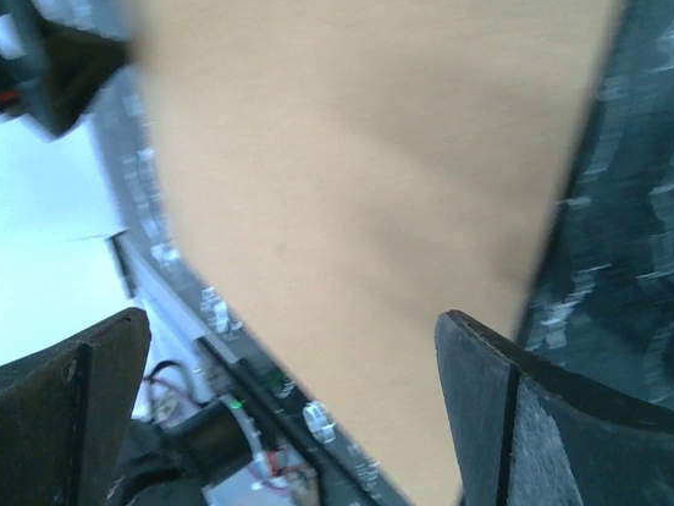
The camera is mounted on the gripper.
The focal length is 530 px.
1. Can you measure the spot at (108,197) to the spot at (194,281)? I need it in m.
Best guess: 0.250 metres.
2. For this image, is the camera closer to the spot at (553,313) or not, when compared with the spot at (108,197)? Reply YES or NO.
YES
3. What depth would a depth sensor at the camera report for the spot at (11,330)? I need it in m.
About 0.625 metres from the camera.
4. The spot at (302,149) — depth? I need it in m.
The spot at (302,149) sits about 0.236 metres away.
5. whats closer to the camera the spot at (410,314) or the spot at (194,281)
Looks like the spot at (410,314).
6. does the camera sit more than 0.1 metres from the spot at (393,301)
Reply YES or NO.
YES
